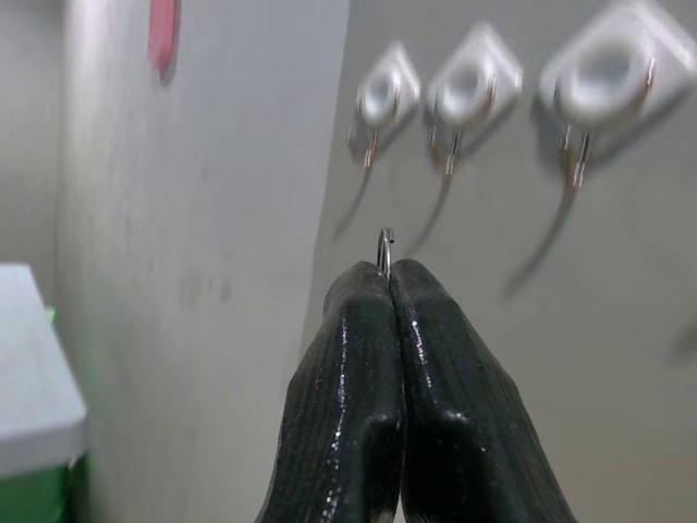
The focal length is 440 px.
[request] How far from the camera would you say the spot at pixel 225,143 is?
[reply] Roughly 17.6 in
[request] the depth at the spot at pixel 668,356?
[reply] Roughly 5.7 in
[request] Is it the case that the spot at pixel 206,442 lies farther from the camera than the spot at pixel 611,163? Answer yes or no.
[reply] Yes
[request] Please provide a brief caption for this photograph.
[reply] Gripper facing a row of wall hooks
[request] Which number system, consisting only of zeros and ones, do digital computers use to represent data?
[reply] The binary system
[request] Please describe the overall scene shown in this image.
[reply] Two black gripper fingers are pressed together in the foreground, with a small piece of curved metal held at their tips. Beyond them, three pale hooks with metal wire are mounted in a row on a grey surface. A reddish object is visible at the upper left, and a white object with something green beneath it appears at the lower left.
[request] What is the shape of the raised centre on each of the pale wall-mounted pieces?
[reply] Round
[request] Tell me if the hooks at 466,83 is farther away than the spot at pixel 185,50. Answer yes or no.
[reply] No
